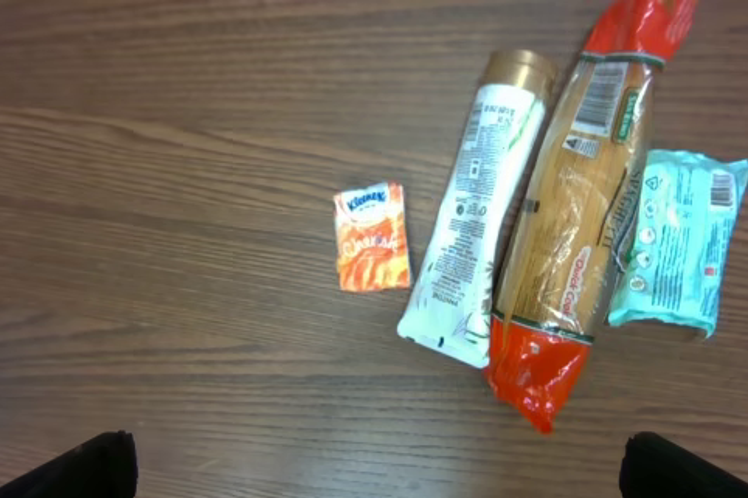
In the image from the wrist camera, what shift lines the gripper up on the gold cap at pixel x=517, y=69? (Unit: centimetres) right: 8.9, up: 5.9
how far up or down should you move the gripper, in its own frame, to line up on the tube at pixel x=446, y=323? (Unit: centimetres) down: 10.5
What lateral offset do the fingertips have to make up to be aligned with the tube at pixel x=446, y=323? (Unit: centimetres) right: 4.6
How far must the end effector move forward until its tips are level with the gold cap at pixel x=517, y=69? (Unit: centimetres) 28.2
